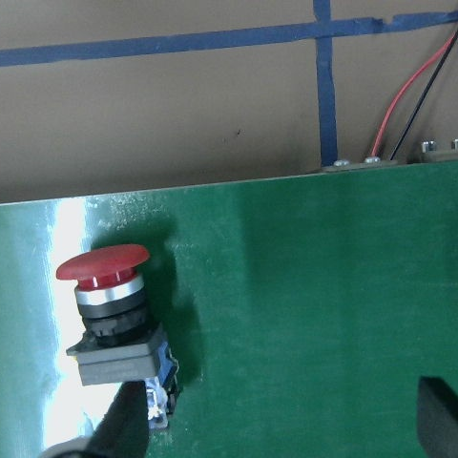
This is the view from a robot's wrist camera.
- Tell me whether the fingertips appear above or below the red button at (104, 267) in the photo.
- below
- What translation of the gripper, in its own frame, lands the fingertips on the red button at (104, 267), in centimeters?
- 7.3 centimeters left / 3.9 centimeters up / 3.3 centimeters forward
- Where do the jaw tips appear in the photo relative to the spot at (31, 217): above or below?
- below
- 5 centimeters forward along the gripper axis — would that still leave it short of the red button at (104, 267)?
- no
